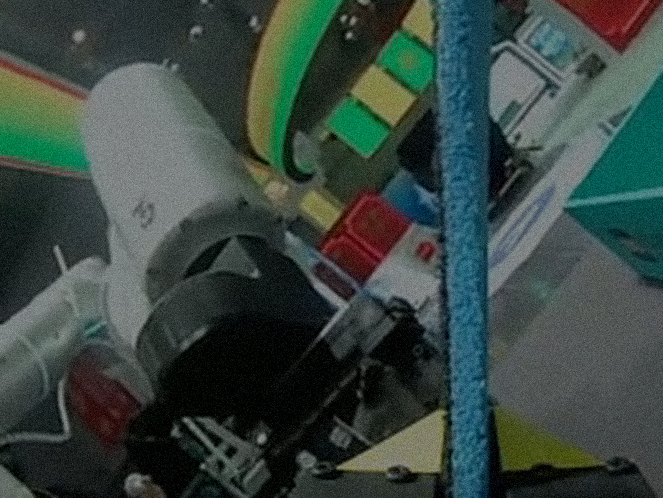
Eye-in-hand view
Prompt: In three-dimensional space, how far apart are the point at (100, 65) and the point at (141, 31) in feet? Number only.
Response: 2.2

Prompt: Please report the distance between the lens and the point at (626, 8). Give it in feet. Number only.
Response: 20.1

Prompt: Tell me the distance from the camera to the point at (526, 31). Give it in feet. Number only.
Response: 23.3

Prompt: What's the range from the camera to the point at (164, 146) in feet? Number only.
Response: 1.1

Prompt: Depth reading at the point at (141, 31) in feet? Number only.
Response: 21.0

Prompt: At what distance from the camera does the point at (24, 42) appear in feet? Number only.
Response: 16.9

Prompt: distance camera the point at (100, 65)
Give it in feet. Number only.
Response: 20.5

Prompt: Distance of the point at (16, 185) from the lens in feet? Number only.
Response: 20.7

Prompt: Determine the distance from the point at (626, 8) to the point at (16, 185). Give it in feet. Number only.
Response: 28.2

